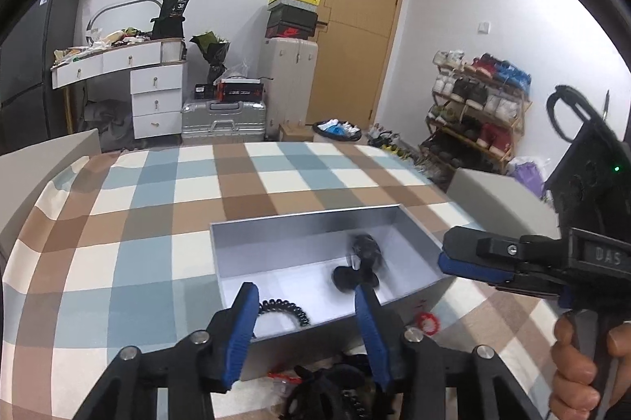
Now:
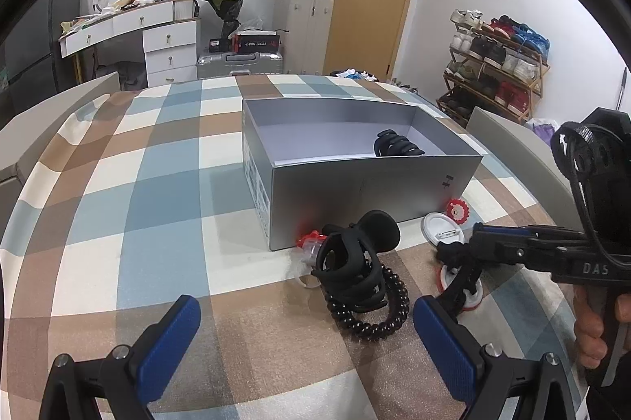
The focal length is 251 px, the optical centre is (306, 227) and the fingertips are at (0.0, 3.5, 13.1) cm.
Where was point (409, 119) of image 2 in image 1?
[390, 219]
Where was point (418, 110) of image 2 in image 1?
[399, 208]
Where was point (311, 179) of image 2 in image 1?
[281, 341]
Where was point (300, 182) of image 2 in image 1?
[271, 344]
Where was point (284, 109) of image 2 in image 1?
[249, 229]
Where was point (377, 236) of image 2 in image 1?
[344, 385]
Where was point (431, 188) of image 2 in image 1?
[403, 312]
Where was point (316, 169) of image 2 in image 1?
[286, 337]
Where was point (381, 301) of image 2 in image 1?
out of view
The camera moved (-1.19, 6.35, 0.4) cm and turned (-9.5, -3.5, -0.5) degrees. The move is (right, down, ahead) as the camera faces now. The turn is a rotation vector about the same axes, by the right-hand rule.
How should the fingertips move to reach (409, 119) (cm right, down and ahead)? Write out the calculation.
Same point in image 1: (390, 219)
Lens distortion: too large to triangulate
Depth by eye ~ 23.1 cm
Right of the camera ~ 10.9 cm
Down from the camera ~ -11.4 cm
Offset = (right, down, depth) - fingertips = (10.9, -11.4, 23.1) - (0.0, 3.5, 13.1) = (10.9, -14.9, 10.0) cm
If I closed now, would that point be between the fingertips? no
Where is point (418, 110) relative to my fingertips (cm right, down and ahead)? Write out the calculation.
Same point in image 1: (399, 208)
Lens distortion: too large to triangulate
Depth by eye ~ 21.9 cm
Right of the camera ~ 11.5 cm
Down from the camera ~ -12.1 cm
Offset = (right, down, depth) - fingertips = (11.5, -12.1, 21.9) - (0.0, 3.5, 13.1) = (11.5, -15.6, 8.8) cm
If I closed now, would that point be between the fingertips? no
